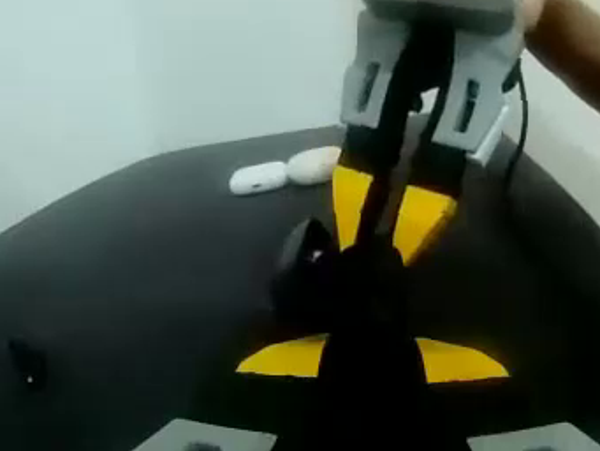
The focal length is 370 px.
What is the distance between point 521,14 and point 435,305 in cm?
13.9

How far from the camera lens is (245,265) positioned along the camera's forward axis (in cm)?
22.6

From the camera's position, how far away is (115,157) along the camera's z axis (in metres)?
0.710

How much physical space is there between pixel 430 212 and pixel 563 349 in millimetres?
82

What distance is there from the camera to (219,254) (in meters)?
0.247

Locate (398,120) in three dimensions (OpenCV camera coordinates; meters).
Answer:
(0.048, -0.051, 0.174)

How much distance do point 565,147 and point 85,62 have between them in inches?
37.20

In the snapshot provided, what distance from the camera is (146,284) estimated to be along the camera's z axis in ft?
0.737

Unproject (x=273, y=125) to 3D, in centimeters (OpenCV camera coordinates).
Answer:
(-5.5, -19.1, 71.2)

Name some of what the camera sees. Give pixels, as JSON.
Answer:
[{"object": "case", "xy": [308, 259]}]

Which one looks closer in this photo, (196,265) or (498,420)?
(498,420)

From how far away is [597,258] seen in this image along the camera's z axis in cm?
14.0

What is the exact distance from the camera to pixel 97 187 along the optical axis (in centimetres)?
57.2

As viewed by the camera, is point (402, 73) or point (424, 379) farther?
point (402, 73)

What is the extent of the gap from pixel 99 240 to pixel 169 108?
1.703ft

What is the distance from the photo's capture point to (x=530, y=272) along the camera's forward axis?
0.495 feet

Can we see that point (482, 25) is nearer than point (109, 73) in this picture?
Yes

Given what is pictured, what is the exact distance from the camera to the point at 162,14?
26.23 inches
